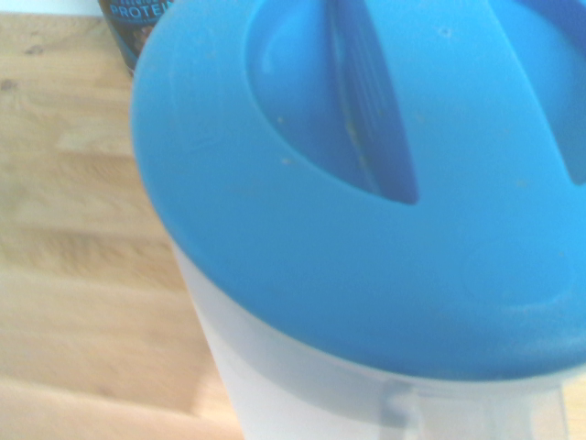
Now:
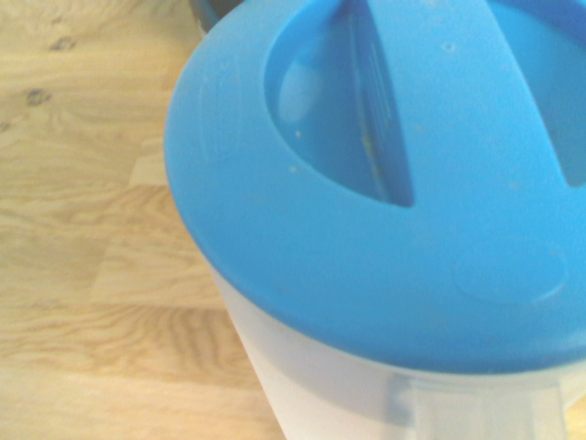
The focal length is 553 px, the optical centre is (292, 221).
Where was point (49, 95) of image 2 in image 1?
[16, 84]
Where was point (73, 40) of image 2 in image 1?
[42, 48]
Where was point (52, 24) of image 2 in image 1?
[29, 35]
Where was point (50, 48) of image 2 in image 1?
[25, 52]
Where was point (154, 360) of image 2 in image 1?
[46, 262]
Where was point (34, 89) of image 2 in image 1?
[7, 79]
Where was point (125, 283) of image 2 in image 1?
[39, 213]
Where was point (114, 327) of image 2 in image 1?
[25, 240]
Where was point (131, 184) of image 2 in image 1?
[58, 150]
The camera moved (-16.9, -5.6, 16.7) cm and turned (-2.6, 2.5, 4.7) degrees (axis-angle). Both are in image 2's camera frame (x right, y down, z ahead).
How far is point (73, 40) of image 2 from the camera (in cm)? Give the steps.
In image 1: (42, 48)
Lens distortion: small
Corrected for the turn = (42, 48) rotated by (2.6, -2.5, -4.7) degrees = (-7, 39)
Shift in x = -7 - 73 = -80 px
Pixels from centre = -7 - 292 = -299 px
Depth = (focal length · move right - pixels from centre · move ahead) / shift = (553 · (-16.9) - (-299) · 16.7) / (-80) = (-9345.7 - (-4993.3)) / (-80) = -4352.4 / (-80) = 54.4 cm
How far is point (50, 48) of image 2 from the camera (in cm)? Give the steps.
In image 1: (25, 52)
Lens distortion: small
Corrected for the turn = (25, 52) rotated by (2.6, -2.5, -4.7) degrees = (-24, 44)
Shift in x = -24 - 50 = -74 px
Pixels from centre = -24 - 292 = -316 px
Depth = (focal length · move right - pixels from centre · move ahead) / shift = (553 · (-16.9) - (-316) · 16.7) / (-74) = (-9345.7 - (-5277.2)) / (-74) = -4068.5 / (-74) = 55.0 cm
